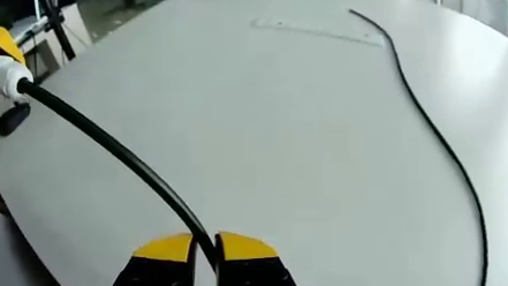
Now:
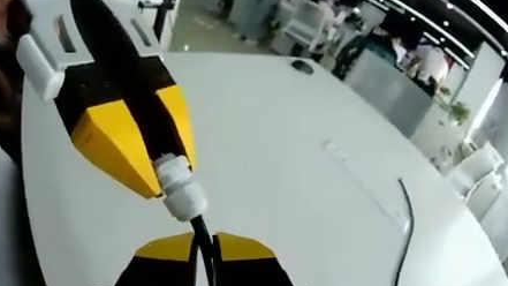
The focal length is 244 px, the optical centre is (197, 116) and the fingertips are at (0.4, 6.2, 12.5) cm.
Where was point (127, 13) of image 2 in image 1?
out of view
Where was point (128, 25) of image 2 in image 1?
out of view
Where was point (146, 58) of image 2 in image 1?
out of view
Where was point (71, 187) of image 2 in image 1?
[47, 193]
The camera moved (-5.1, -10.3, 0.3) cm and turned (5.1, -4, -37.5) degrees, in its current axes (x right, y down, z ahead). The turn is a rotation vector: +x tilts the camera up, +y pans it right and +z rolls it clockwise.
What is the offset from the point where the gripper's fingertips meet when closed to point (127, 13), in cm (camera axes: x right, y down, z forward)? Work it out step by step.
Same point in image 1: out of view, so can't triangulate
Estimated depth ≈ 14.1 cm
Right of the camera ≈ -4.4 cm
Down from the camera ≈ -6.5 cm
From the fingertips = (right, down, depth) - fingertips = (-4.4, -6.5, 14.1) - (0.4, 6.2, 12.5) = (-4.8, -12.7, 1.6) cm
Between the fingers? no
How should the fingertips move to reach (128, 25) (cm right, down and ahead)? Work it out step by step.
Same point in image 1: out of view, so can't triangulate
Estimated depth ≈ 13.6 cm
Right of the camera ≈ -4.1 cm
Down from the camera ≈ -5.4 cm
From the fingertips = (right, down, depth) - fingertips = (-4.1, -5.4, 13.6) - (0.4, 6.2, 12.5) = (-4.5, -11.6, 1.1) cm
Between the fingers? no
